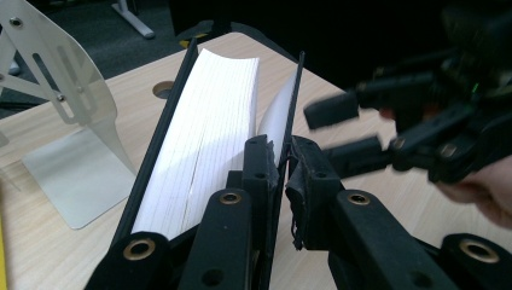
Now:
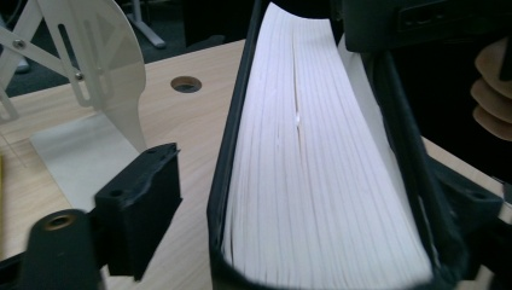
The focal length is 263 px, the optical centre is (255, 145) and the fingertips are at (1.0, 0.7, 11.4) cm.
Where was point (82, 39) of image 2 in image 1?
[58, 65]
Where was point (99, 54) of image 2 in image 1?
[77, 75]
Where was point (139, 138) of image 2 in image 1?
[121, 151]
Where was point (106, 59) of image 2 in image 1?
[85, 79]
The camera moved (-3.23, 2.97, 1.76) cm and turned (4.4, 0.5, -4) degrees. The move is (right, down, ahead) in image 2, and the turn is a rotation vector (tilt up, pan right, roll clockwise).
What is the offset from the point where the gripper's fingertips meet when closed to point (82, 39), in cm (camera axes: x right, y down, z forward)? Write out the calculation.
Same point in image 1: (58, 65)
Lens distortion: small
With the camera's turn undone = (58, 65) rotated by (-4.4, -0.5, 4) degrees = (64, 73)
Shift in y = 73 - 39 = 34 px
Pixels from centre = 73 - 145 = -72 px
Depth = (focal length × move down - pixels from centre × move ahead) / shift = (263 × 2.97 - (-72) × 1.76) / 34 = (781.11 - (-126.72)) / 34 = 907.83 / 34 = 26.7 cm
Right of the camera ≈ -17.8 cm
Down from the camera ≈ -10.9 cm
From the fingertips = (right, down, depth) - fingertips = (-17.8, -10.9, 26.7) - (1.0, 0.7, 11.4) = (-18.8, -11.6, 15.3) cm
Would closing now pinch that exact spot? no
